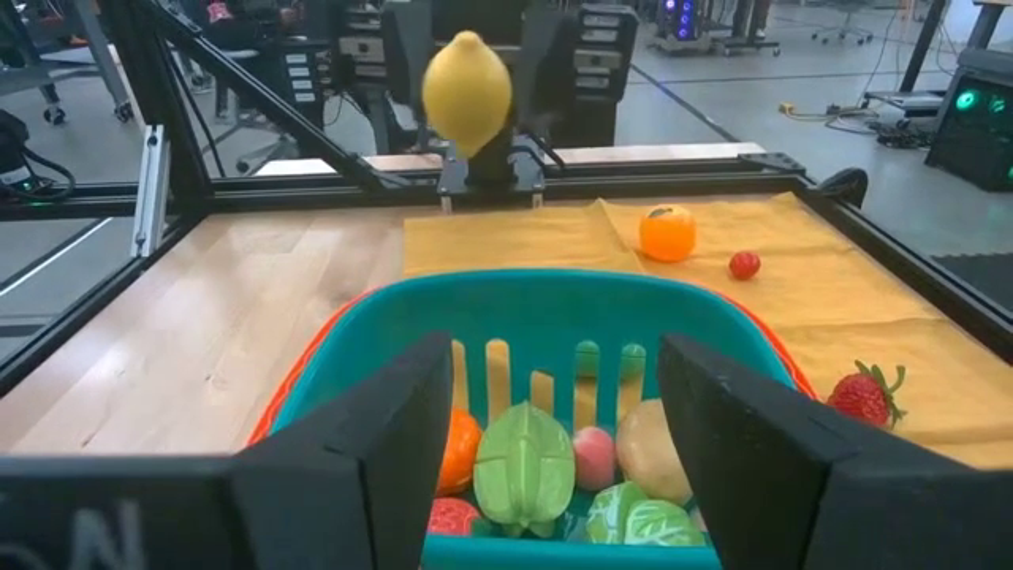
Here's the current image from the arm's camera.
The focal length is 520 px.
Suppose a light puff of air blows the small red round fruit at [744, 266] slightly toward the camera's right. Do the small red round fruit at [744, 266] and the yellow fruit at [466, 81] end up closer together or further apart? further apart
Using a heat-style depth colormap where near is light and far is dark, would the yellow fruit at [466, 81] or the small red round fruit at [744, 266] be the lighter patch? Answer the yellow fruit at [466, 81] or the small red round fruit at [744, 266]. the yellow fruit
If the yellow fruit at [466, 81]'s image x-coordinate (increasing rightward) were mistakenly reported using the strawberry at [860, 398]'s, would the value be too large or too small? too large
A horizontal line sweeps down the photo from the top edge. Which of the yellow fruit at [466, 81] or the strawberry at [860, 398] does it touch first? the yellow fruit
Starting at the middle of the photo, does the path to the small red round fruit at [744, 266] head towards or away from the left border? away from
